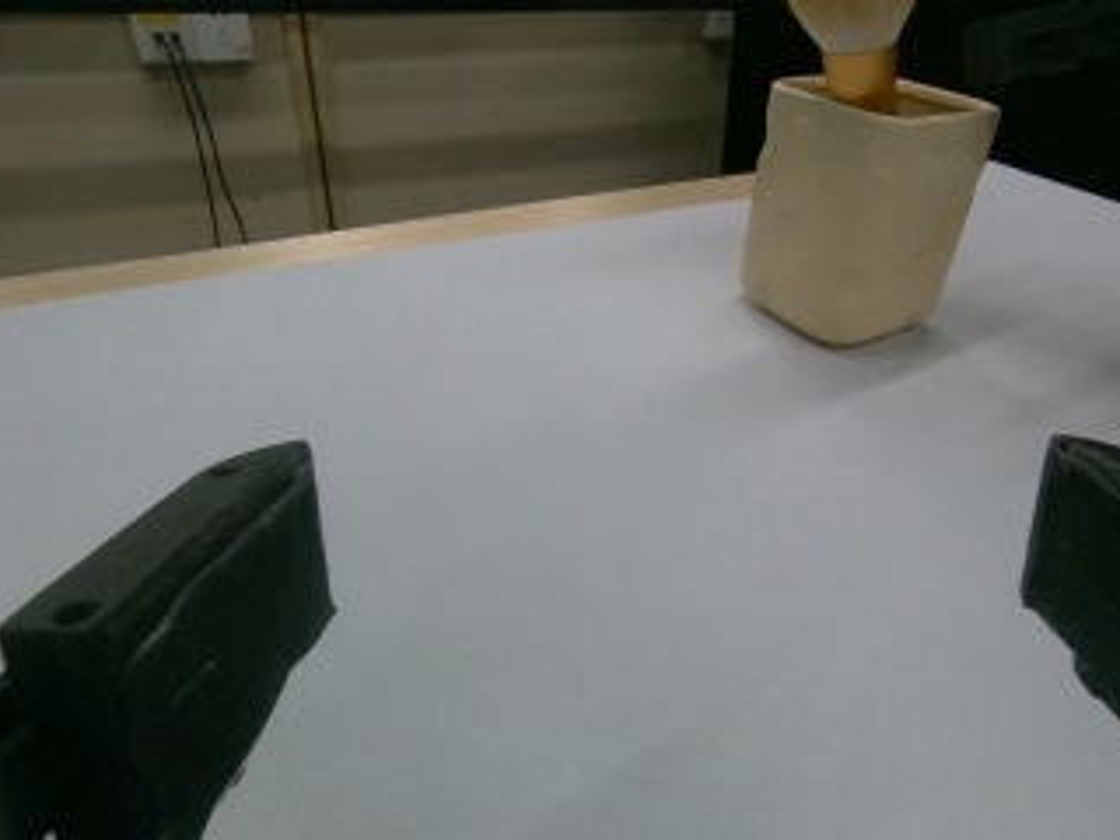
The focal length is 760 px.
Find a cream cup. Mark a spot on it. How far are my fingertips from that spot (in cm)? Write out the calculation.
Where the fingertips would meet: at (664, 470), depth ~ 11.4 cm
Cream cup: at (866, 211), depth ~ 32.4 cm
Forward = object depth - fingertip depth = 32.4 - 11.4 = 21.0 cm
Right of the fingertips ~ 10.4 cm
Down from the fingertips ~ -9.7 cm
Distance = sqrt(forward**2 + right**2 + down**2) = sqrt(21.0**2 + 10.4**2 + (-9.7)**2) = 25.4 cm
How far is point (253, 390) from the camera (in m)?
0.31
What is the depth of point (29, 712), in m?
0.06
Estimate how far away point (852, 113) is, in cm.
31.0
